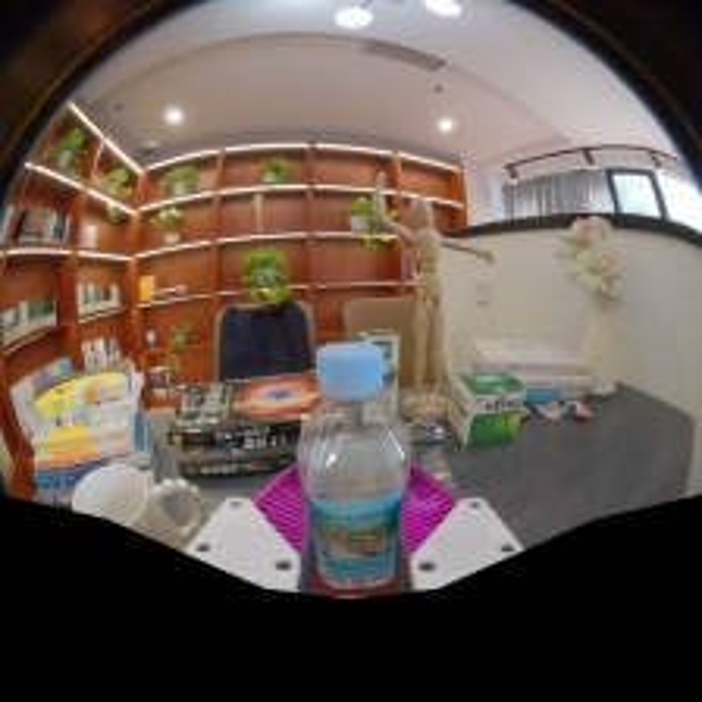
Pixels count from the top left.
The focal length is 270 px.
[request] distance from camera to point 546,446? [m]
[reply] 0.275 m
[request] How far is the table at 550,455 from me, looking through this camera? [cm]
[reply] 25.4 cm
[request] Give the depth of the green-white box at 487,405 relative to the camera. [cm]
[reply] 29.8 cm
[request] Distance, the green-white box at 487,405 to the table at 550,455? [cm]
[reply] 11.5 cm
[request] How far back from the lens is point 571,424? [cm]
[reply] 30.9 cm
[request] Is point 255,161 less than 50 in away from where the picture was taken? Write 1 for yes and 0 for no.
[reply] 0
